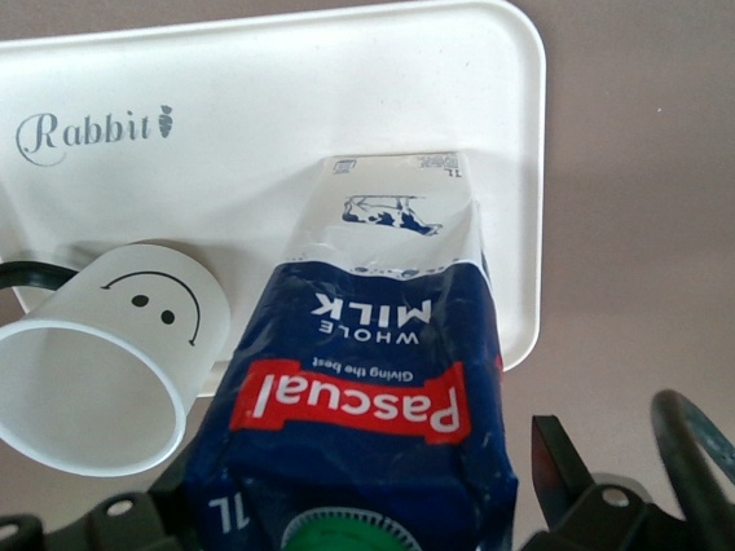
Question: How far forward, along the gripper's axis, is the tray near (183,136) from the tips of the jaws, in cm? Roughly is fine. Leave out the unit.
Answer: 11

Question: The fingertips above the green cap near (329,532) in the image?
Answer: yes

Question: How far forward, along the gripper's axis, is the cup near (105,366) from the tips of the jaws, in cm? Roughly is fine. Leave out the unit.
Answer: 11

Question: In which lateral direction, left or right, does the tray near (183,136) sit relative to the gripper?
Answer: left

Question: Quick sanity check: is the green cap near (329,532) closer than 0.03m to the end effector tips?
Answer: no

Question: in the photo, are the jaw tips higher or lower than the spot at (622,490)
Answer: higher

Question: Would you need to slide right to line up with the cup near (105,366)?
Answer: no

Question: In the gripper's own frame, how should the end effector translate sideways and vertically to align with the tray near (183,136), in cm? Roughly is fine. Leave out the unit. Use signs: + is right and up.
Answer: (-11, 10)

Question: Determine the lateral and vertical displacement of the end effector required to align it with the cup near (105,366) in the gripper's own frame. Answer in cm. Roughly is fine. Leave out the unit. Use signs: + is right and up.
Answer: (-16, -2)

